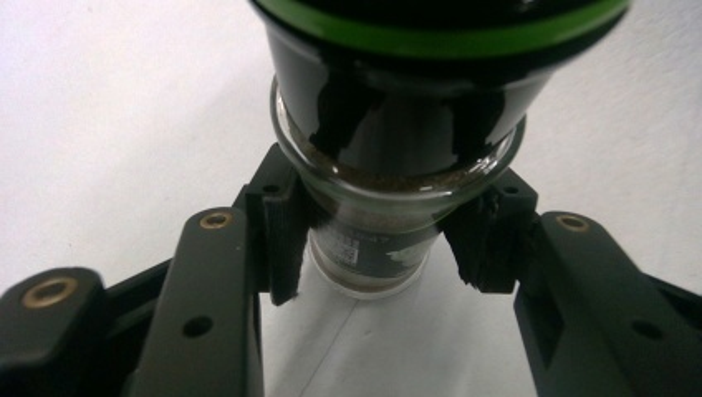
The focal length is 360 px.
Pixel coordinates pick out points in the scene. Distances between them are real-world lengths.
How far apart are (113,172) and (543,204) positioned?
17.3cm

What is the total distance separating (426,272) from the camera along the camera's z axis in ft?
0.424

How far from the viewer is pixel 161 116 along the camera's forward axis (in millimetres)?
155

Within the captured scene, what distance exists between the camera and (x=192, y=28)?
17.9 cm

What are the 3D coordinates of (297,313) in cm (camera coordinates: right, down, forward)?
(-1.8, 3.9, 12.2)

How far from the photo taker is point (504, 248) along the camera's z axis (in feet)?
0.265

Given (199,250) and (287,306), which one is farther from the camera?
(287,306)

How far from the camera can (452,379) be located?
11.4 cm

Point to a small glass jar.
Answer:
(370, 248)

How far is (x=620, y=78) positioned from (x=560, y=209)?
3.42 inches

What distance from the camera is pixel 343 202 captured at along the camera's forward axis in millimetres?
70

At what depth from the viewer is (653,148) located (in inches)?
6.21

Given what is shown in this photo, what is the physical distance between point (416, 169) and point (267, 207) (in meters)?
0.034

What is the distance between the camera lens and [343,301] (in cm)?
12.4

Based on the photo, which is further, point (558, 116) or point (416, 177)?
point (558, 116)

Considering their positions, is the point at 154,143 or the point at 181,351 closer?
the point at 181,351

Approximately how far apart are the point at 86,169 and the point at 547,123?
0.197 metres

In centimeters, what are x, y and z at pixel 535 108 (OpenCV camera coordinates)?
(8.5, -4.2, 16.5)
